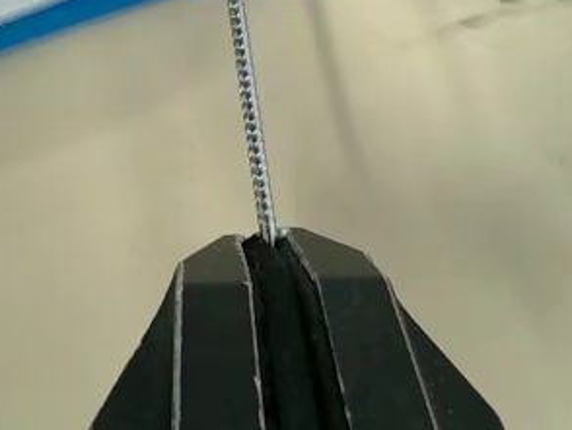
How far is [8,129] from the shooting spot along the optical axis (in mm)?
134

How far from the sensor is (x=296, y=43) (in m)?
0.139

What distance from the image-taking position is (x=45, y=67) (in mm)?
134

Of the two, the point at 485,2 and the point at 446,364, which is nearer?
the point at 446,364

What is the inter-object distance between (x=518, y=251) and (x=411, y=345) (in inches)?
3.06

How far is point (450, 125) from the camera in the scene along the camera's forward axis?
14.2cm

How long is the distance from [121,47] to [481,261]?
0.246 ft

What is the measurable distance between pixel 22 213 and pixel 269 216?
0.047 m

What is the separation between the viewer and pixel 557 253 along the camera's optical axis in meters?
0.142

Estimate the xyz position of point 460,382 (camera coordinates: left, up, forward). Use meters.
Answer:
(-0.015, -0.015, 0.069)

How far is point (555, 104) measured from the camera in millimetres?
143

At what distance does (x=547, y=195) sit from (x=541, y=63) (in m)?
0.024

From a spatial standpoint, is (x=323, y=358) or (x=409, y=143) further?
(x=409, y=143)

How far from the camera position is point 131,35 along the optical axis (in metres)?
0.136

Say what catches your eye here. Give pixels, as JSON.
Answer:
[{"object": "thin probe", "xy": [238, 20]}]

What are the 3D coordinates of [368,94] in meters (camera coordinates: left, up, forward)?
(-0.015, 0.022, 0.141)

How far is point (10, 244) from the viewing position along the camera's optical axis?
134mm
